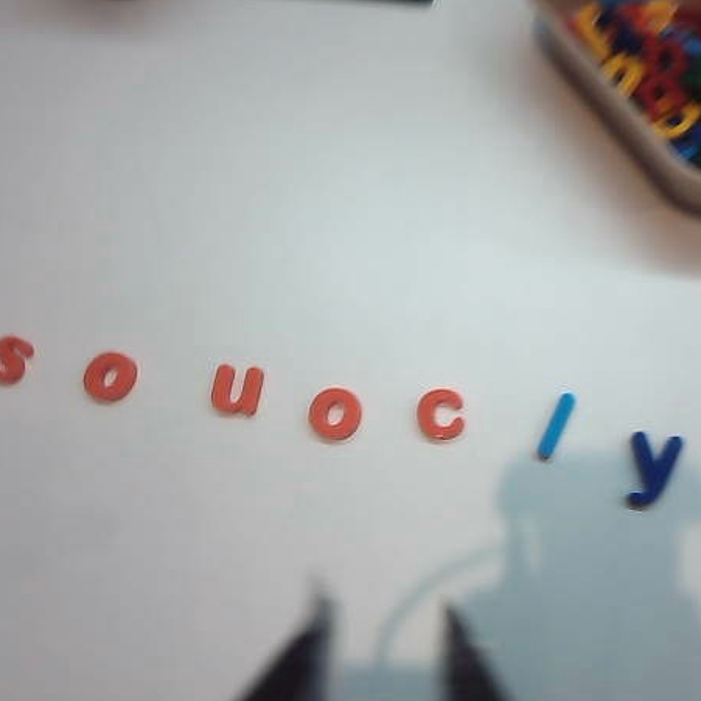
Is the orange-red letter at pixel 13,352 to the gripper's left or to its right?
left
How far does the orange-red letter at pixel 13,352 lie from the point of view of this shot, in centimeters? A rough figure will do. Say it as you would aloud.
thirty-six centimetres
